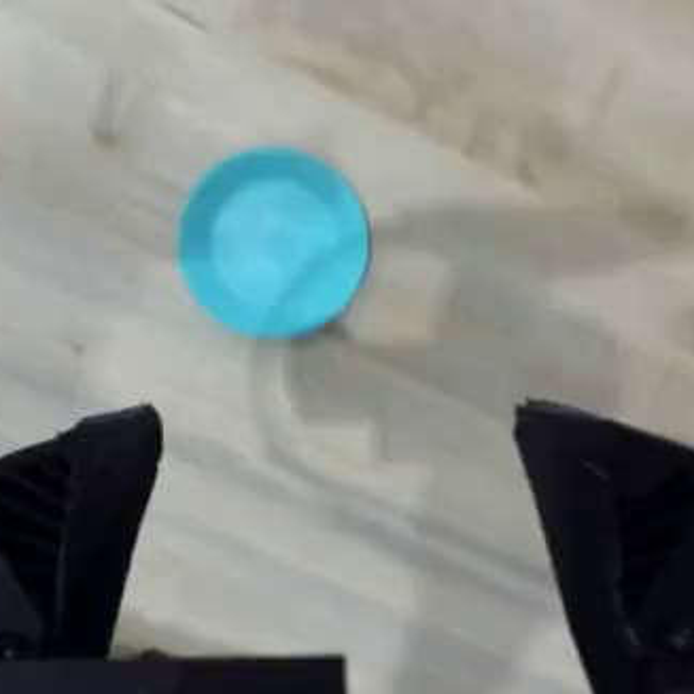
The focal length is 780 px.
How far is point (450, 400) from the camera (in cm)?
48.6
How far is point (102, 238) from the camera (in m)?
0.474
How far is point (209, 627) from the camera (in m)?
0.516
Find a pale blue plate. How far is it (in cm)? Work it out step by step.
Location: (274, 243)
Edges: (179, 241), (368, 241)
Apparent size = 368 - 179 = 189 px
Actual size ~ 11.3 cm
Distance = focal length * actual size / apparent size = 780 * 11.3 / 189 = 46.6 cm
